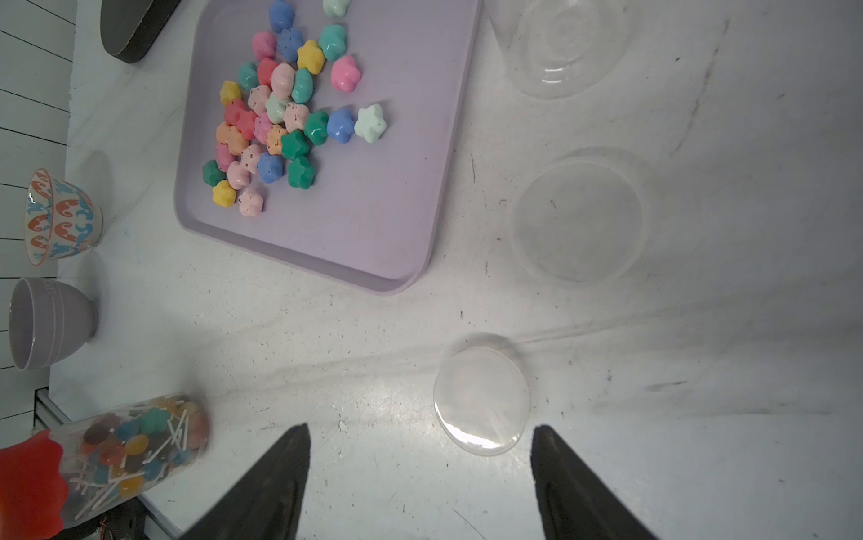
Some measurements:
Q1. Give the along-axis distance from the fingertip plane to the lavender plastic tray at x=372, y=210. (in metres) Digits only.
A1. 0.155

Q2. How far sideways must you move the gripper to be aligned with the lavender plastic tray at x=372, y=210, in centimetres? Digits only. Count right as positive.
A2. -3.6

